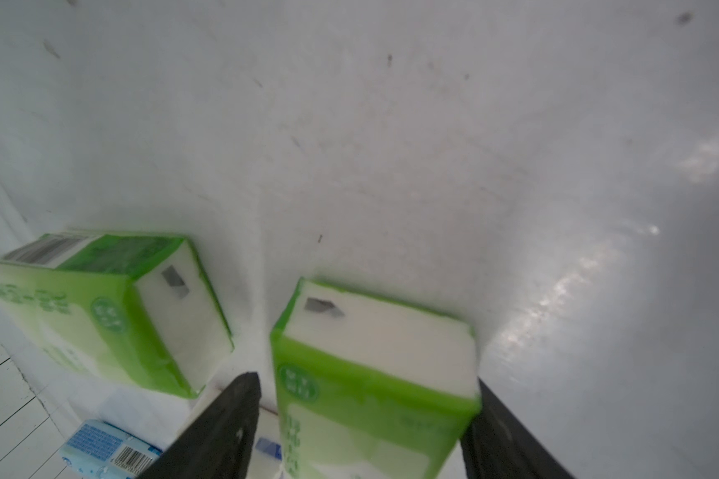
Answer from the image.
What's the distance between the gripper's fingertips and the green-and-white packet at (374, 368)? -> 3.5 centimetres.
